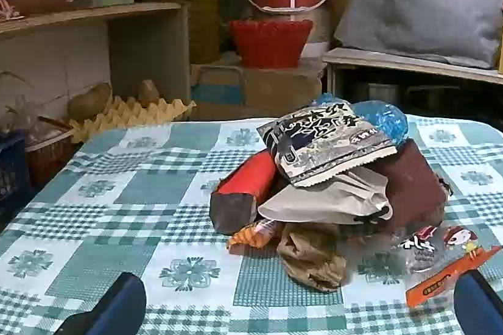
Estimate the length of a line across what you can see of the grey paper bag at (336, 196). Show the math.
Real span ≈ 9.0 cm
Opposite edges: (262, 203), (385, 192)
Span in pixels = √((385 - 262)² + (203 - 192)²) = 123 px
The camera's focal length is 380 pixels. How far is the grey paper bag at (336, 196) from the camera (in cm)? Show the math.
Depth = focal length × real span / span in pixels = 380 × 9.0 / 123 = 27.8 cm
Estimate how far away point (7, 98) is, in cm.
61.5
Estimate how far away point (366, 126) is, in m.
0.319
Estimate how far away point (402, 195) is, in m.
0.312
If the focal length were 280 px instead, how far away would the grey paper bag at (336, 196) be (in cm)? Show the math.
Depth = focal length × real span / span in pixels = 280 × 9.0 / 123 = 20.5 cm
